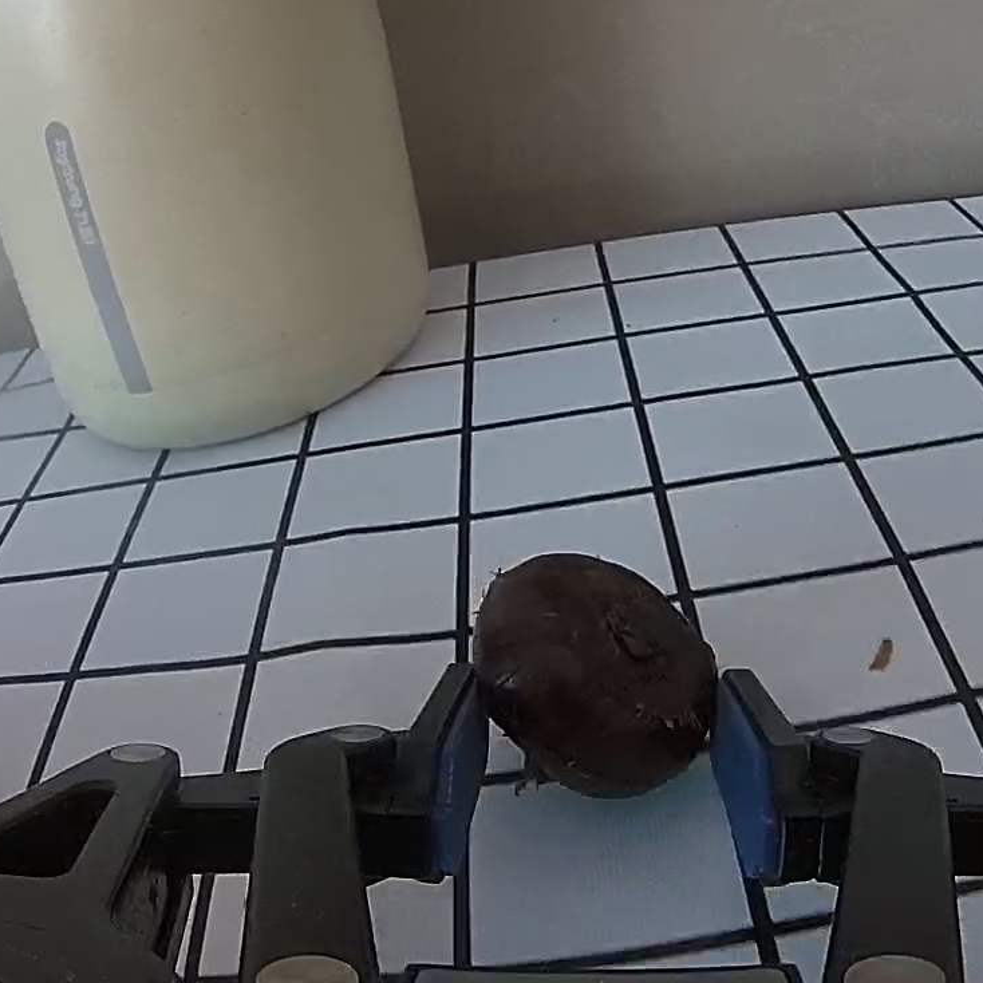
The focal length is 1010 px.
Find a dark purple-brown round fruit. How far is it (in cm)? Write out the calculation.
Pixel: (591, 671)
Edges: (595, 559), (595, 796)
Size in pixels = 796 - 559 = 237 px
Real size ~ 3.5 cm
Depth = focal length * real size / size in pixels = 1010 * 3.5 / 237 = 14.9 cm
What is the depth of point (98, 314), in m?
0.252
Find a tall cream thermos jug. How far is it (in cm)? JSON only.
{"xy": [160, 12], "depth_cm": 21.9}
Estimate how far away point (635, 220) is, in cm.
40.5
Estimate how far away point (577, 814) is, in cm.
16.6
